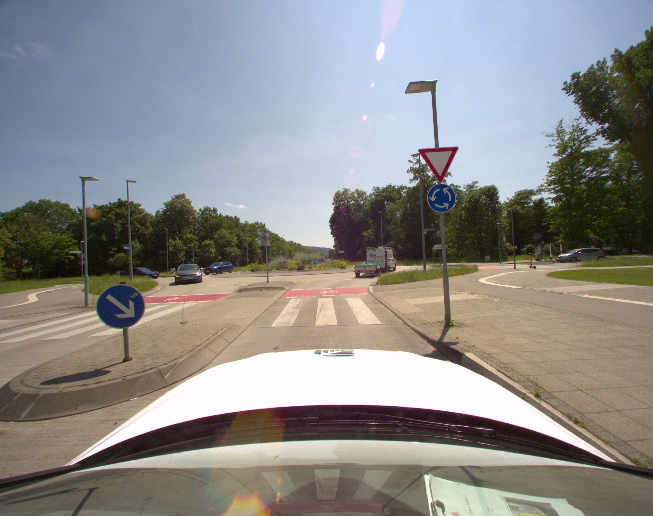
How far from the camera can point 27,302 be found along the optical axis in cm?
1181

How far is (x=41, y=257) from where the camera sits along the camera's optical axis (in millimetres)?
43182

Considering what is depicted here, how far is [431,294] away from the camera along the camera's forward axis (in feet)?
27.4

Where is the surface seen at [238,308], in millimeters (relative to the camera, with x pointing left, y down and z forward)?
(2743, 1533, 7272)

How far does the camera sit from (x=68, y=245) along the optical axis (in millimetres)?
45598

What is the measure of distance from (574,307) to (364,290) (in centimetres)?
670

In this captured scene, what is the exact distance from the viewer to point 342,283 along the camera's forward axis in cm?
1383

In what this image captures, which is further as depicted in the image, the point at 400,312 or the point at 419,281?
the point at 419,281

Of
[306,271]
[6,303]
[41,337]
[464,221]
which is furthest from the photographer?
[464,221]

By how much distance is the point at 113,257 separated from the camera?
163 feet

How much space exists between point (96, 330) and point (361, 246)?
67.1m

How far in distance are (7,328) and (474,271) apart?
22462mm

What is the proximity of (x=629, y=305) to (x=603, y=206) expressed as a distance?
46290 millimetres

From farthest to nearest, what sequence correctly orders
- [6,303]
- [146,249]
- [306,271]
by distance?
[146,249]
[306,271]
[6,303]

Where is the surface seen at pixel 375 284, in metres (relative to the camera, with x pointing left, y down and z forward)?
(-2.23, 1.37, 12.32)

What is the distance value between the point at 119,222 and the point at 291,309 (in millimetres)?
65391

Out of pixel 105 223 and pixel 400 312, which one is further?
pixel 105 223

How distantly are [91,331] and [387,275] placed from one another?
11.3 meters

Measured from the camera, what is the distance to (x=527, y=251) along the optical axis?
40.1 metres

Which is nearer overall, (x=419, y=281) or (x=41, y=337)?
(x=41, y=337)

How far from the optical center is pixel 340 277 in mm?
17457

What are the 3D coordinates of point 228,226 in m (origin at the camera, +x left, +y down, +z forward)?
(28.88, -8.38, 68.86)

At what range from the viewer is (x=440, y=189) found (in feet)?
16.7
